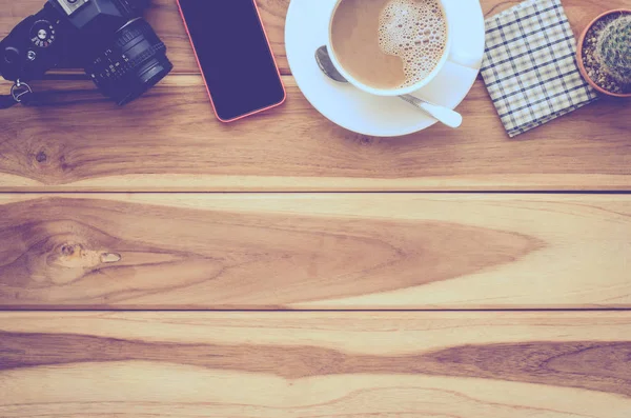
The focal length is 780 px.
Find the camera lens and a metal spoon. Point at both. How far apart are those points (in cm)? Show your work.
Camera lens: pixel (130, 63), depth ≈ 64.8 cm
Metal spoon: pixel (410, 99), depth ≈ 65.1 cm
Offset across the image ≈ 23.4 cm
Depth offset = 65.1 − 64.8 = 0.3 cm
Straight-line distance = √(offset across the image² + depth offset²) = √(23.4² + 0.3²) = 23.4 cm
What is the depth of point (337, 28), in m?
0.646
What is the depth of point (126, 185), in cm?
70.4
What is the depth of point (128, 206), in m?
0.706
